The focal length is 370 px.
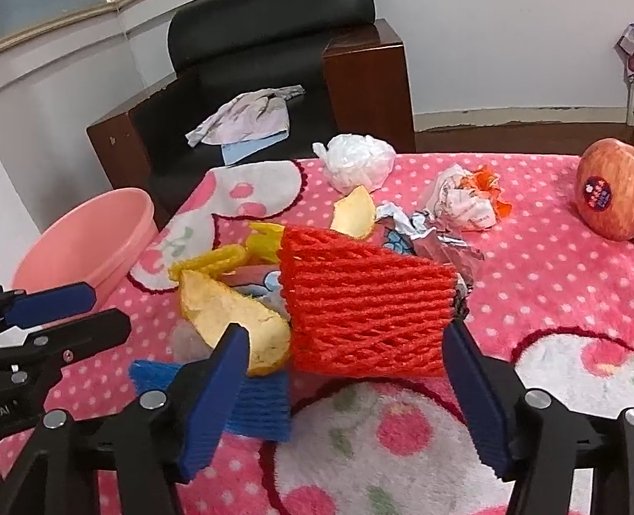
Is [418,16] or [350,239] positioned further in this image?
[418,16]

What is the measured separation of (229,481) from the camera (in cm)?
17.6

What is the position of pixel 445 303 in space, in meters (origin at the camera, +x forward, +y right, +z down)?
(0.166, 0.061, 0.023)

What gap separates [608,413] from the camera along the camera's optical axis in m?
0.142

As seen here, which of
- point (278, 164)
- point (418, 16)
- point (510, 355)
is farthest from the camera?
point (418, 16)

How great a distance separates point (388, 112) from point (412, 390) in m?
0.711

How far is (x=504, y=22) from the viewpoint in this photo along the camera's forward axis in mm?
1126

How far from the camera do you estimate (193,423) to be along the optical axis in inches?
2.90

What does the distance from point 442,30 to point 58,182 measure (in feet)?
5.368

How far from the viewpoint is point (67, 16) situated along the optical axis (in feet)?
3.122

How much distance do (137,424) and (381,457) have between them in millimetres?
144

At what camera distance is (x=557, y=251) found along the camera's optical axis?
0.785ft

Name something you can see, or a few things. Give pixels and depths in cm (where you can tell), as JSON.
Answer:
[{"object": "red foam fruit net", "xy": [368, 310]}, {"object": "white bag", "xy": [359, 162], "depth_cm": 31.9}, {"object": "apple", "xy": [620, 197], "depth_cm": 19.8}, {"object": "pink dotted blanket", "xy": [581, 316], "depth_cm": 19.4}]

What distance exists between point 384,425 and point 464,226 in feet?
0.526

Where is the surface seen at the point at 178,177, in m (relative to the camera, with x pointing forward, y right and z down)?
(0.915, -0.376, -0.208)

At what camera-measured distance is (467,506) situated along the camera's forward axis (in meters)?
0.138

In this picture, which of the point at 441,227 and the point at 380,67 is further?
the point at 380,67

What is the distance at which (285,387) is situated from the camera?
0.179 metres
